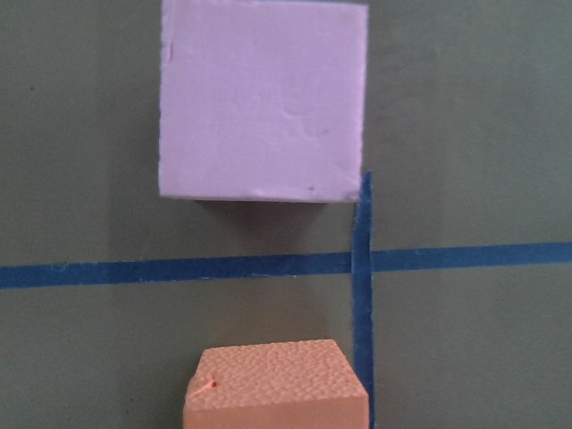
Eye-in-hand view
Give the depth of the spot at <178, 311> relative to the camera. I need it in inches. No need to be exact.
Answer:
About 7 inches.
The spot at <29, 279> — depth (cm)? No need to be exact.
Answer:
About 18 centimetres.
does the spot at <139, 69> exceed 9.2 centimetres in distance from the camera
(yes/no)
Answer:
Yes.
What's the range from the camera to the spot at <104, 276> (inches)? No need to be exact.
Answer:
About 7 inches.
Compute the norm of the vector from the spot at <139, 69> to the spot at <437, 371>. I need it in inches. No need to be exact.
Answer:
About 8 inches.
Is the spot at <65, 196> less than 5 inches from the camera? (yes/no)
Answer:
No.
